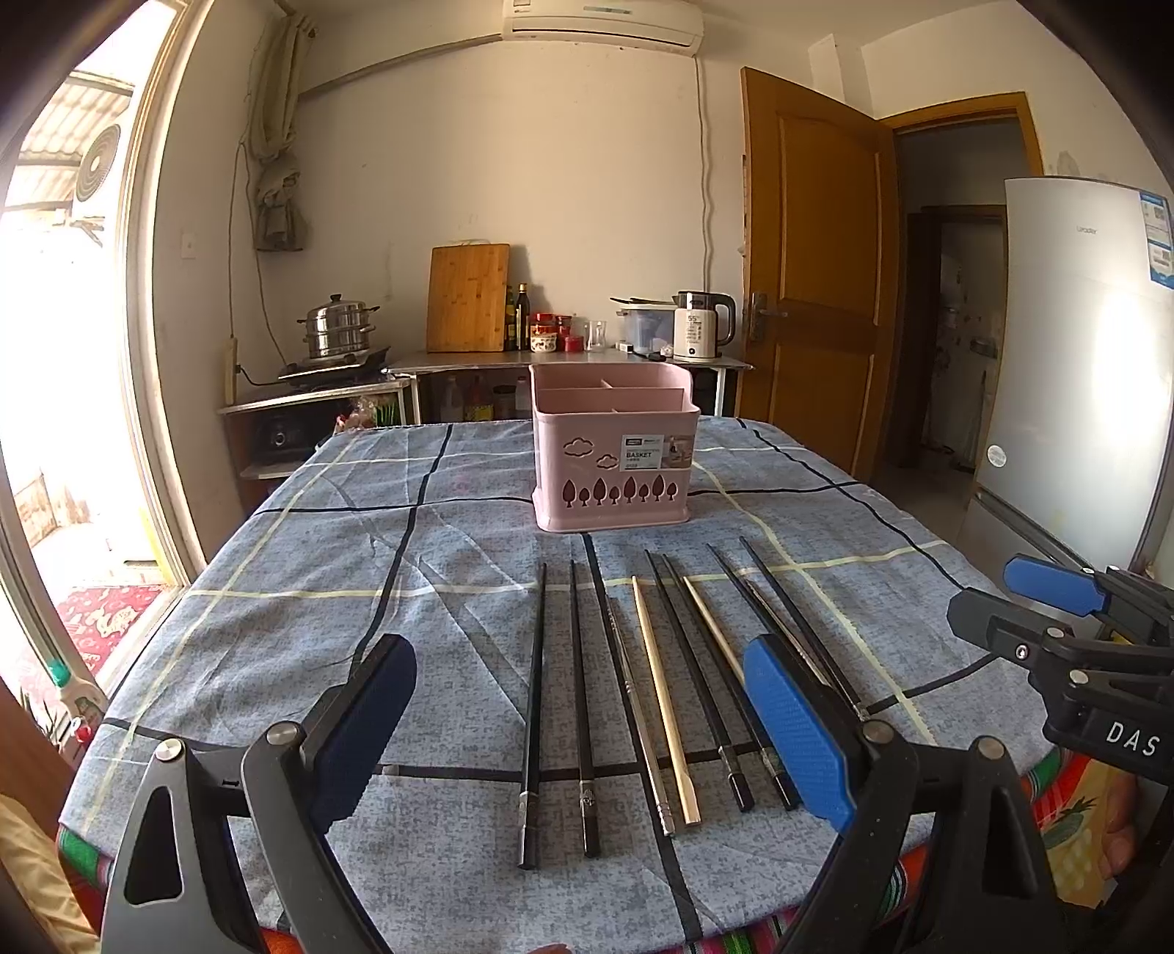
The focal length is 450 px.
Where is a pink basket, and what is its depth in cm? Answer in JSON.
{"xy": [613, 428], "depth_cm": 37.7}
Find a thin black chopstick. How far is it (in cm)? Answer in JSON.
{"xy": [588, 809], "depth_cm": 17.1}
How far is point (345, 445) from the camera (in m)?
0.630
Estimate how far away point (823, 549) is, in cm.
37.1
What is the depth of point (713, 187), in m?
1.481
